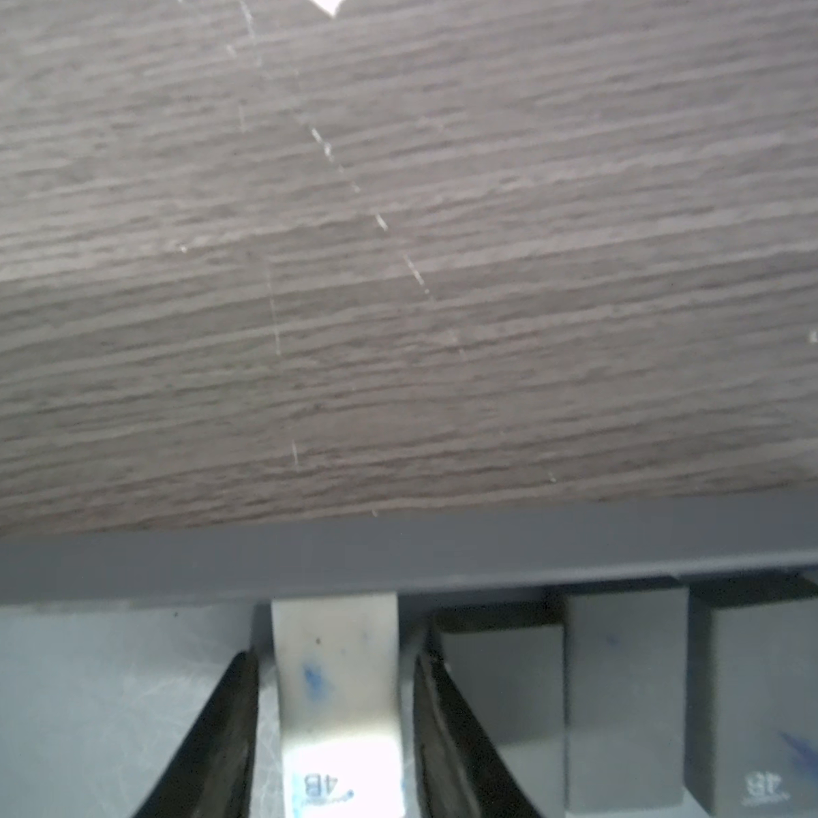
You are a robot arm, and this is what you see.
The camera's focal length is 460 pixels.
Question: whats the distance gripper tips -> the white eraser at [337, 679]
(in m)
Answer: Distance is 0.014m.

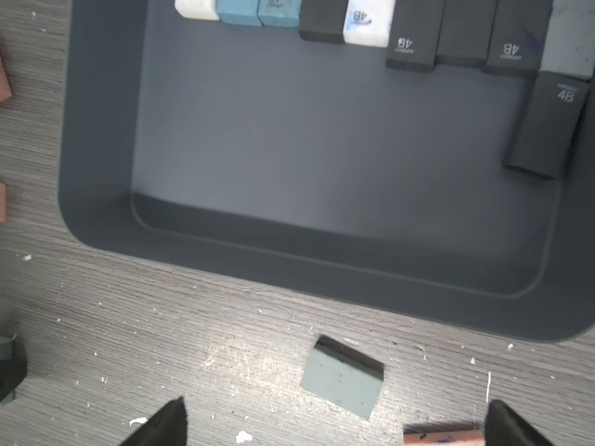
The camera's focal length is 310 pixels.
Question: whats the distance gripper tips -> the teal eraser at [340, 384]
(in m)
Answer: Distance is 0.088m.

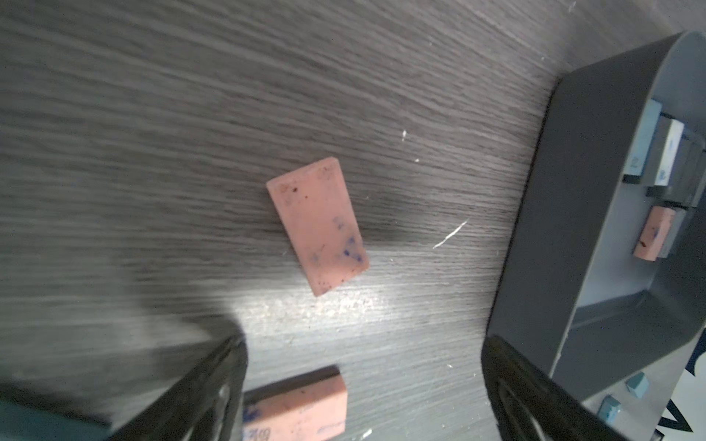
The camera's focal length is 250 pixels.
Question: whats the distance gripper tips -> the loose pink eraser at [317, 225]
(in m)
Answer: Distance is 0.049m.

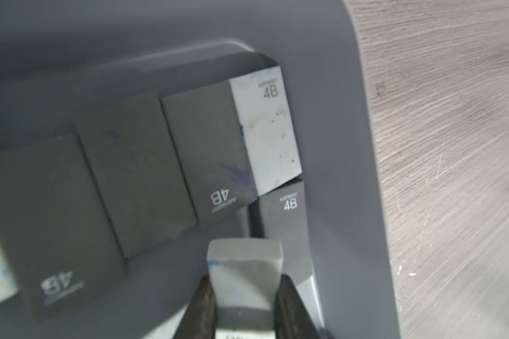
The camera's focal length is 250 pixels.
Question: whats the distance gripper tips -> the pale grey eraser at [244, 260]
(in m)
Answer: Distance is 0.028m.

